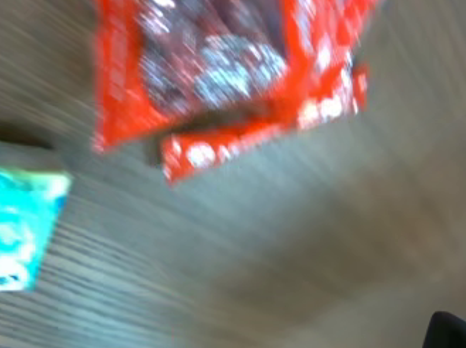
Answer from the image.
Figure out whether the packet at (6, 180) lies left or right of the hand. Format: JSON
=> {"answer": "left"}
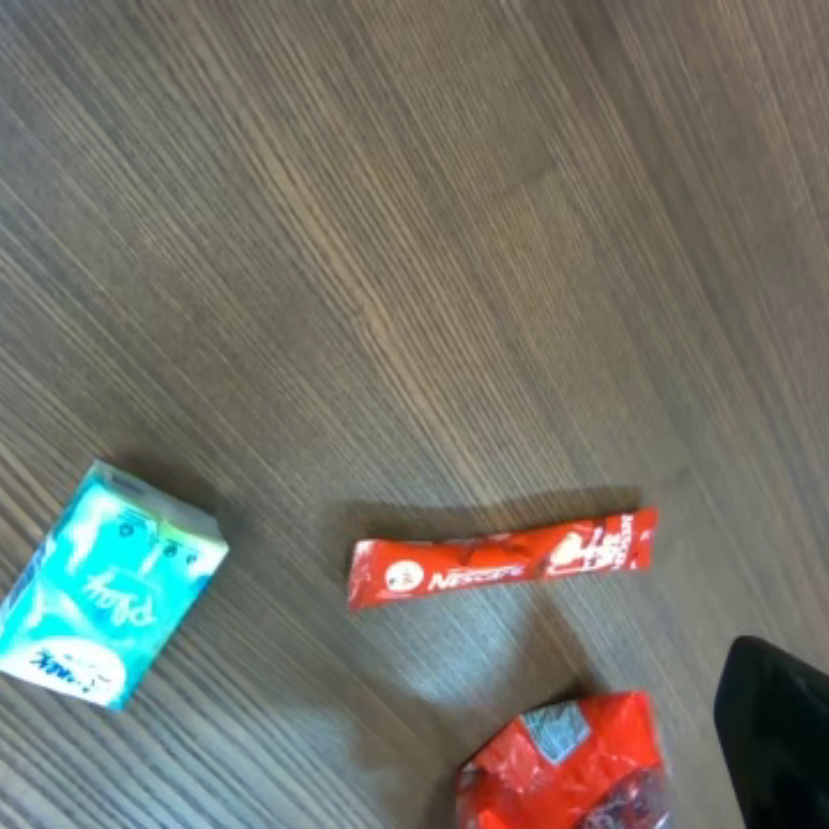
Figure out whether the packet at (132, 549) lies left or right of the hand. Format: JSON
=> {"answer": "left"}
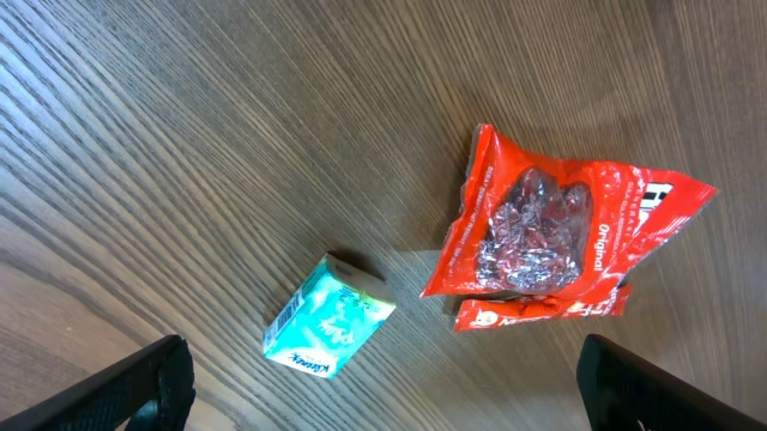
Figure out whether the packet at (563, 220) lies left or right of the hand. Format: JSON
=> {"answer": "right"}
